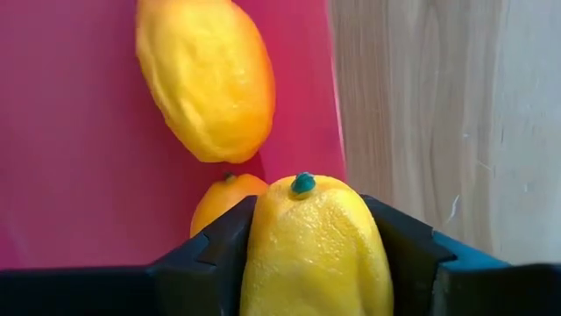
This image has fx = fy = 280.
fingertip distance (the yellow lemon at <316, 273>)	0.044 m
